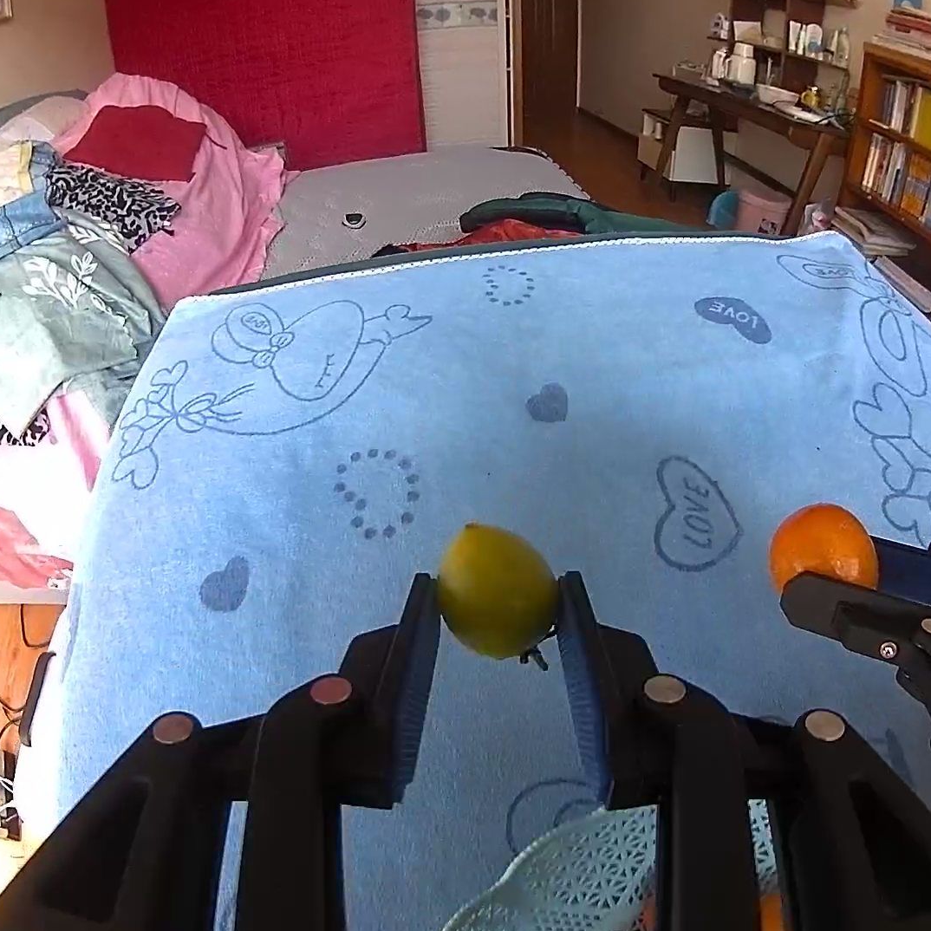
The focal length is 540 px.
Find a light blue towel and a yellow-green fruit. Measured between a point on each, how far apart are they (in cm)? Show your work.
Light blue towel: at (634, 406), depth ~ 36.5 cm
Yellow-green fruit: at (495, 590), depth ~ 10.9 cm
Difference in the image plane ~ 11.4 cm
Depth difference = 36.5 - 10.9 = 25.6 cm
Distance = sqrt(difference in the image plane**2 + depth difference**2) = sqrt(11.4**2 + 25.6**2) = 28.0 cm
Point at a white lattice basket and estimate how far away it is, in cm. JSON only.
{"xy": [577, 864], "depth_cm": 15.6}
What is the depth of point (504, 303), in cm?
45.3
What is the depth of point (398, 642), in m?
0.09
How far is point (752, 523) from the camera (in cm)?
30.0
